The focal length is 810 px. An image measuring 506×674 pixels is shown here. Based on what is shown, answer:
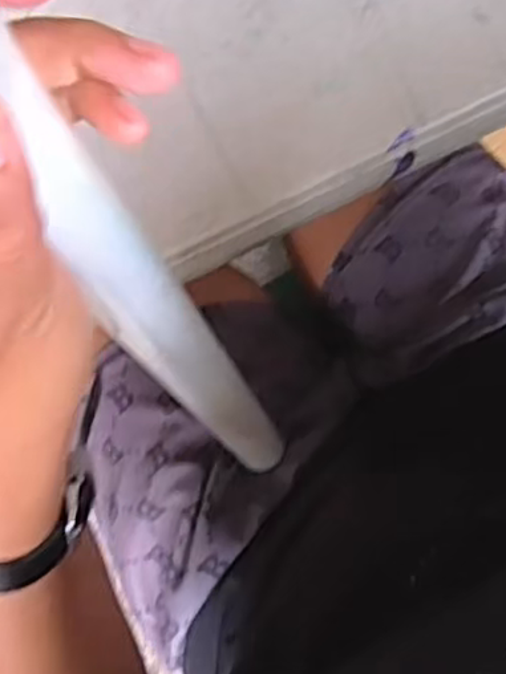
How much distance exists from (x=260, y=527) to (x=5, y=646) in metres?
0.235

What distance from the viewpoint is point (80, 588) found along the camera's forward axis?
0.988ft

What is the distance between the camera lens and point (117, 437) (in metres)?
0.534

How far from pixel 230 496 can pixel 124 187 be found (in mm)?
214

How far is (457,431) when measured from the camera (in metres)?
0.462

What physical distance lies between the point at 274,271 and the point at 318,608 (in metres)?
0.318

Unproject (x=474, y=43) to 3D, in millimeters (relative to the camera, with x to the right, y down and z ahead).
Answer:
(108, -144, 377)

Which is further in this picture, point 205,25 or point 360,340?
point 360,340

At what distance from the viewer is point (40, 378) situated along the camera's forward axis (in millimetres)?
209

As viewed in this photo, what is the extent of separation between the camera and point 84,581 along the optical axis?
30.6 centimetres

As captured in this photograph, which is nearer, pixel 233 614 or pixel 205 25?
pixel 205 25

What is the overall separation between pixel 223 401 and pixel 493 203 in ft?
0.809

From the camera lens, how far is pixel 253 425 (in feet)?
1.411

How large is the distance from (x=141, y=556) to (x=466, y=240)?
293 mm

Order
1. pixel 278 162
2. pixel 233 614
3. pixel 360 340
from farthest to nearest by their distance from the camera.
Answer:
1. pixel 360 340
2. pixel 233 614
3. pixel 278 162

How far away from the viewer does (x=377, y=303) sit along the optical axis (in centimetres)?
54.0

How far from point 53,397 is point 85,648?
134mm

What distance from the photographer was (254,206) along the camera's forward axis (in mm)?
379

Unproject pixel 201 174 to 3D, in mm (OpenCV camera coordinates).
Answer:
(-23, -76, 382)

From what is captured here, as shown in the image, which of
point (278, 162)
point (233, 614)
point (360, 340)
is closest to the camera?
point (278, 162)

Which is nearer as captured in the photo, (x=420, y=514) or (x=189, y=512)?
(x=420, y=514)

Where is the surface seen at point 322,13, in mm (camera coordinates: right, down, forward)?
(34, -156, 383)

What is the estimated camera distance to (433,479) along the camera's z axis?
42.9 centimetres
